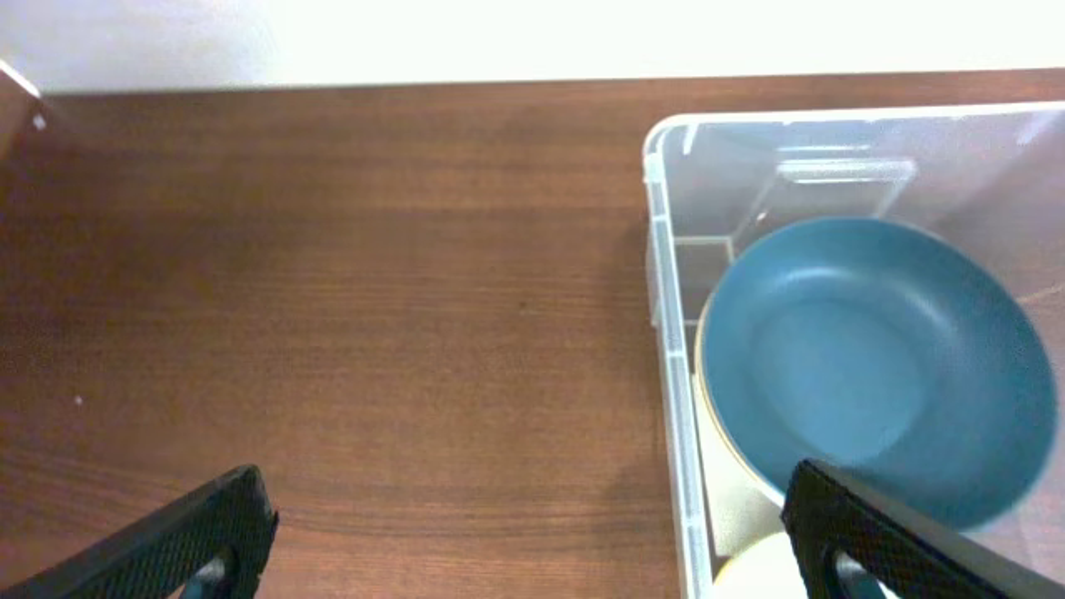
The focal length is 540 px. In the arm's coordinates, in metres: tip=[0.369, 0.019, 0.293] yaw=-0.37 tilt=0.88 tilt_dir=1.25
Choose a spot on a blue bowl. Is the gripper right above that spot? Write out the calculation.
Blue bowl: pixel (874, 366)
Spot straight below the gripper: (557, 531)
Gap right in the image ≈ 0.224 m
Gap up in the image ≈ 0.105 m
Image right, in the arm's axes = (cos(yaw), sin(yaw)) = (cos(-0.37), sin(-0.37)) = (0.932, -0.362)
Image up, in the arm's axes = (-sin(yaw), cos(yaw)) = (0.362, 0.932)
Move = gap right * image right + gap up * image up = 0.224 * (0.932, -0.362) + 0.105 * (0.362, 0.932) = (0.247, 0.017) m
New position = tip + move = (0.369, 0.019) + (0.247, 0.017) = (0.616, 0.036) m
Distance to move = sqrt(0.247^2 + 0.017^2) = 0.248 m
Lined up (within 0.02 m)? 0.248 >= 0.02, so no
